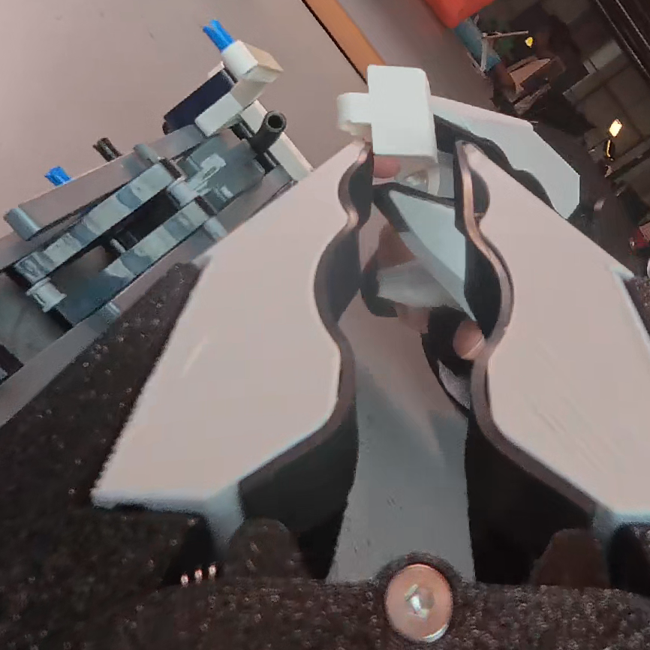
Which is farther out, the spot at (243, 151) or the spot at (265, 504)? Answer in a sentence.
Between the spot at (243, 151) and the spot at (265, 504), the more distant from the lens is the spot at (243, 151).

Tell me how far it is between the spot at (265, 504) and the spot at (243, 151). Answer in a sentence.
The spot at (243, 151) lies at a distance from the spot at (265, 504) of about 18.2 cm.

Is it more than 23 cm from the camera to the spot at (192, 289)?
no

Please tell me whether the spot at (117, 27) or the spot at (331, 140) is farther from the camera. Answer in a sentence.
Measured from the camera, the farther of the spot at (117, 27) and the spot at (331, 140) is the spot at (331, 140).

